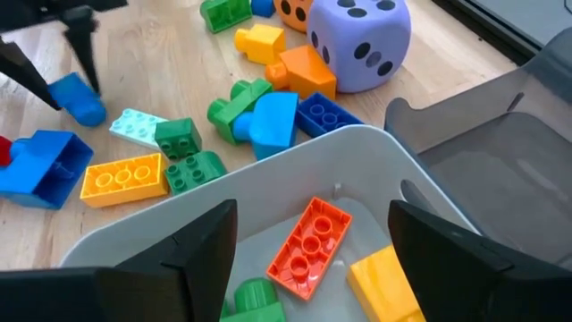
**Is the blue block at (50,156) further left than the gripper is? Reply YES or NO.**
YES

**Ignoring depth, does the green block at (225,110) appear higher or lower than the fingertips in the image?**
higher

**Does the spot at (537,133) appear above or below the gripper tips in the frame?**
above

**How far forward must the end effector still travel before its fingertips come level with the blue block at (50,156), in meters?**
0.13 meters

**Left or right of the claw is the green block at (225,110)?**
left

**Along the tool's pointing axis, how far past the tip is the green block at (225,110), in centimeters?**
17 centimeters

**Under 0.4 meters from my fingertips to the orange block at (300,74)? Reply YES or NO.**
YES

